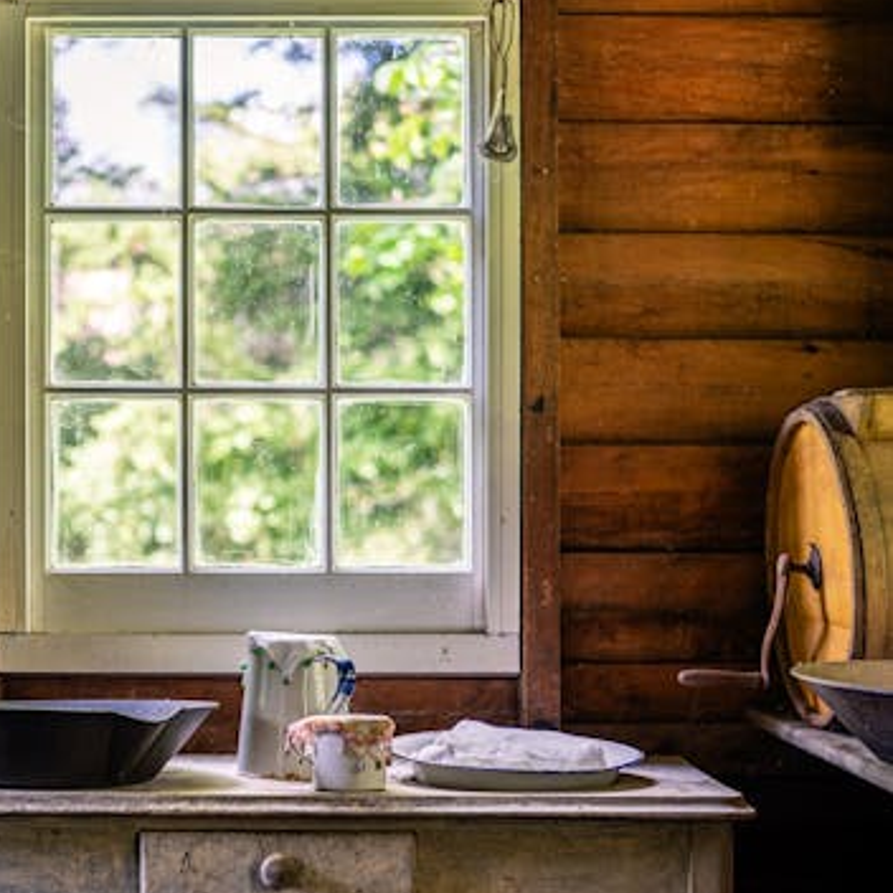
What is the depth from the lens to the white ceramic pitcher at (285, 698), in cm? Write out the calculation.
Edges: (296, 633), (296, 779)
True size across the view: about 23.0 cm
Apparent size = 779 - 633 = 146 px
Focal length: about 1750 px
Distance = focal length * true size / apparent size = 1750 * 23.0 / 146 = 275.7 cm
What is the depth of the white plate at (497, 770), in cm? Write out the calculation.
Edges: (393, 764), (638, 765)
True size across the view: about 36.8 cm
Apparent size = sqrt((638 - 393)^2 + (765 - 764)^2) = 245 px
Distance = focal length * true size / apparent size = 1750 * 36.8 / 245 = 262.9 cm
